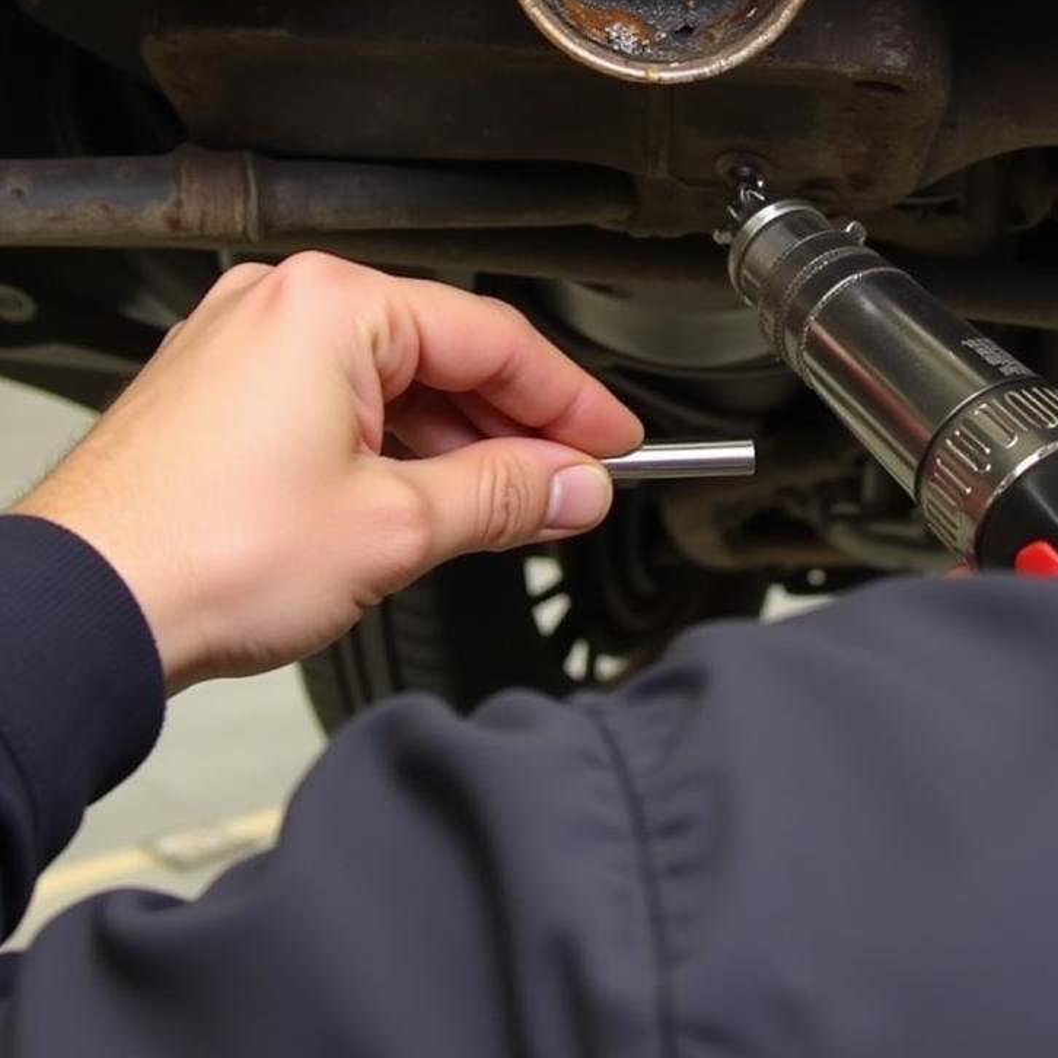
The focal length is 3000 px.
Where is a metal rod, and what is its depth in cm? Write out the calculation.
Position in the image: (685, 459)
Edges: (602, 464), (755, 456)
Size in pixels = sqrt((755 - 602)**2 + (464 - 456)**2) = 153 px
Physical size ~ 4.1 cm
Distance from the camera = focal length * physical size / size in pixels = 3000 * 4.1 / 153 = 80.4 cm
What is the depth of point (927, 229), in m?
1.01
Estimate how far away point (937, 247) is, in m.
1.02
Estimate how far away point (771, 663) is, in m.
0.54
